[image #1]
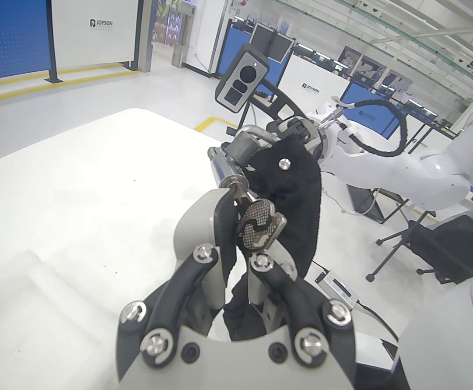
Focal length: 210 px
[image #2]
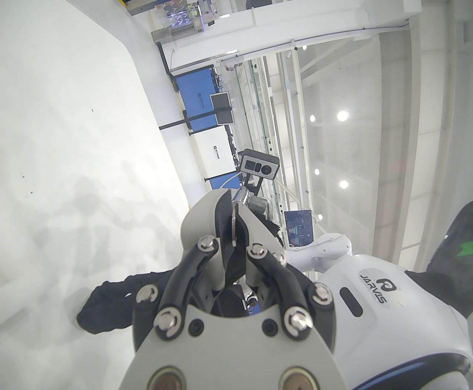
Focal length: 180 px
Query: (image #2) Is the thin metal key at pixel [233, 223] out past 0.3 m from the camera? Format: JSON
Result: {"value": false}
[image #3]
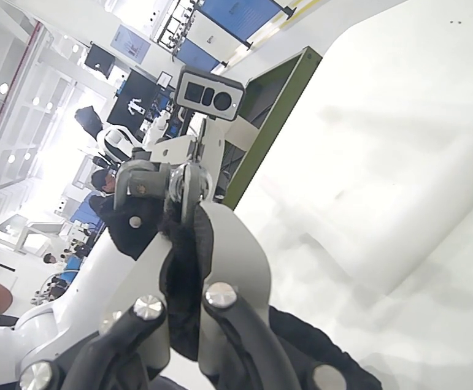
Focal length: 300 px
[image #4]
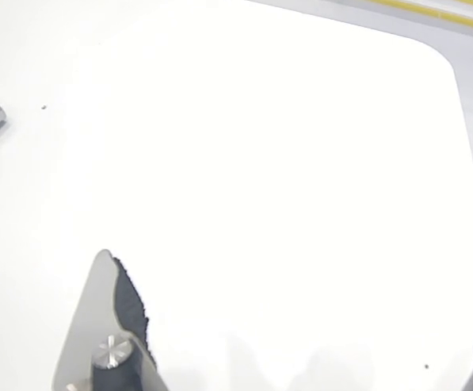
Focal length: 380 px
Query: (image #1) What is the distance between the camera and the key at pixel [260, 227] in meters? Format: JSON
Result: {"value_m": 0.11}
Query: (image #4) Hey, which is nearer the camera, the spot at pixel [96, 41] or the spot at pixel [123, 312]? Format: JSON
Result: {"value": "spot at pixel [123, 312]"}
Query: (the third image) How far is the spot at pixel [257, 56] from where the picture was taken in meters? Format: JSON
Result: {"value_m": 4.68}
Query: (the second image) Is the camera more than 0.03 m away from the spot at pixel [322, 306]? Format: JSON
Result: {"value": true}
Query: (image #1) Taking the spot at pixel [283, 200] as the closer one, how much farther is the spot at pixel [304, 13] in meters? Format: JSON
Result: {"value_m": 4.21}
